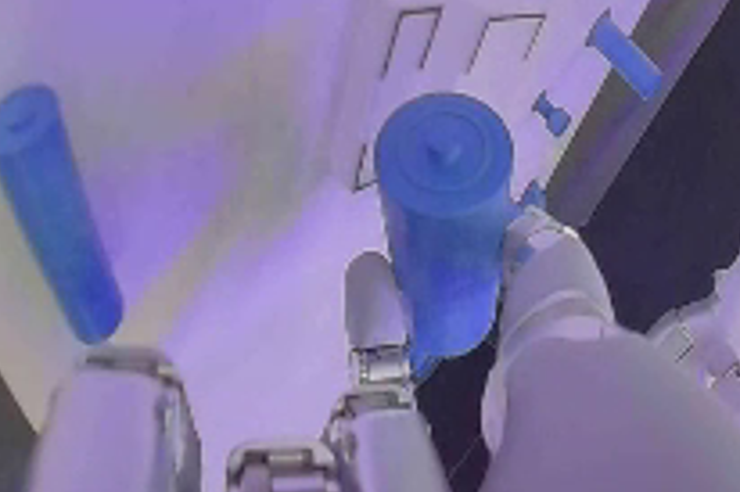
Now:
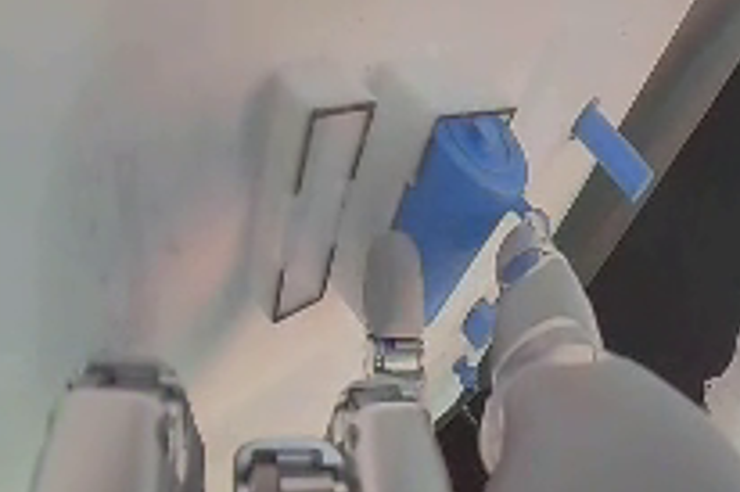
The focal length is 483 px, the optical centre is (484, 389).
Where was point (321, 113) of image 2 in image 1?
[403, 12]
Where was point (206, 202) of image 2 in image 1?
[307, 85]
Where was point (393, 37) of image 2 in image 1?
out of view
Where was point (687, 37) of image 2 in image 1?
out of view
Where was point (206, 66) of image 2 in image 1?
out of view
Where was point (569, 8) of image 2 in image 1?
out of view
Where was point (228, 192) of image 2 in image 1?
[323, 78]
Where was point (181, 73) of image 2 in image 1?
out of view
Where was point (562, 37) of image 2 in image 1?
out of view
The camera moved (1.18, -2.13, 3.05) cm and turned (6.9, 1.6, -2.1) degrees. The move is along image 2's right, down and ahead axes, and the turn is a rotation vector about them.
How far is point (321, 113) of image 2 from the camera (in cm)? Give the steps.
In image 1: (403, 12)
Lens distortion: too large to triangulate
Estimated depth ~ 8.8 cm
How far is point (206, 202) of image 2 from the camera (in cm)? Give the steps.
In image 1: (307, 85)
Lens distortion: too large to triangulate
Estimated depth ~ 9.4 cm
